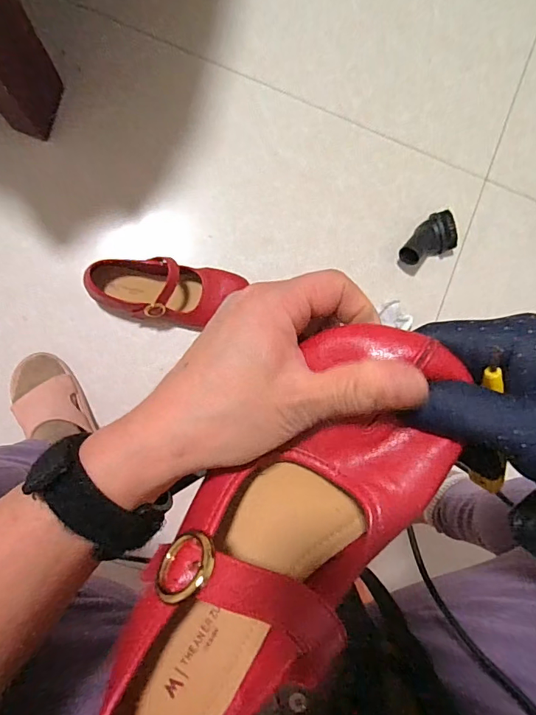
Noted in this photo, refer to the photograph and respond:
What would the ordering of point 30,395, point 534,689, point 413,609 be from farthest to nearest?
point 30,395 > point 413,609 > point 534,689

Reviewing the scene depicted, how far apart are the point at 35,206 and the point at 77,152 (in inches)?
4.29

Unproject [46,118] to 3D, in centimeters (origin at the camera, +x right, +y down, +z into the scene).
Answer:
(-33.5, -35.5, 71.8)

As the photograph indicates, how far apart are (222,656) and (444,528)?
43.3 centimetres

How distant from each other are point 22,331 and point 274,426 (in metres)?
0.688

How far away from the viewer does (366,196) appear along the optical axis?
0.811 m

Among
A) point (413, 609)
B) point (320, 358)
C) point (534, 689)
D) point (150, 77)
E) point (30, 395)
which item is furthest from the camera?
point (150, 77)

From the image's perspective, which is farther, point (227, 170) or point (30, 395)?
point (227, 170)

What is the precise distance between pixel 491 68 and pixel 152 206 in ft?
2.073

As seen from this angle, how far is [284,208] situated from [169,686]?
711 millimetres

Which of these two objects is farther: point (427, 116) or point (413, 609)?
point (427, 116)

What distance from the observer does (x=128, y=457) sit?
183 mm

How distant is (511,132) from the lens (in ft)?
2.769

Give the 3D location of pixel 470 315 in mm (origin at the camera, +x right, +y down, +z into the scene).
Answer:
(371, -71, 843)

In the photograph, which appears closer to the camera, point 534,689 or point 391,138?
point 534,689

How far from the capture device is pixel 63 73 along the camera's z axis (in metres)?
0.732

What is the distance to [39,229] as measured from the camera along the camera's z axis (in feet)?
2.409

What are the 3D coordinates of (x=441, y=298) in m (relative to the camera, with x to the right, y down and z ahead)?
(0.312, -0.101, 0.828)

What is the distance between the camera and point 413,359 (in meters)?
0.202

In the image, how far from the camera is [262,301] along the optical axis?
0.201m

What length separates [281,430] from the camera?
193 mm

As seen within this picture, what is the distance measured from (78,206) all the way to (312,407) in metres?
0.699

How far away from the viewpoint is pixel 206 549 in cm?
17.7
